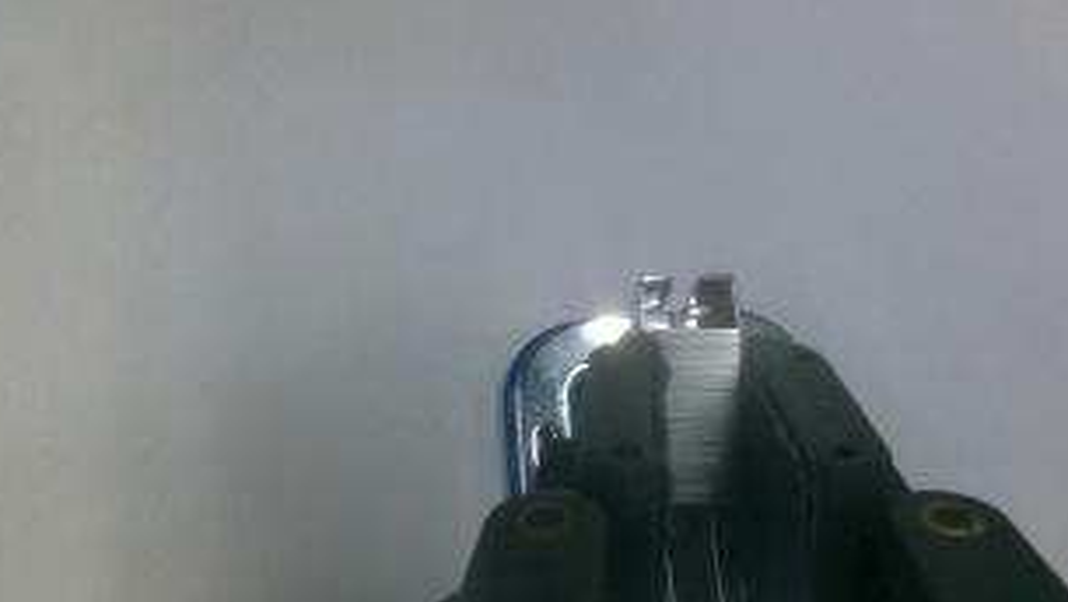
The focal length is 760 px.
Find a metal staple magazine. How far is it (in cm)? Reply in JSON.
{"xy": [698, 414], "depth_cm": 9.3}
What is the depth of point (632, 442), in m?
0.076
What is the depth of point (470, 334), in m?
0.149
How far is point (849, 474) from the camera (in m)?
0.071
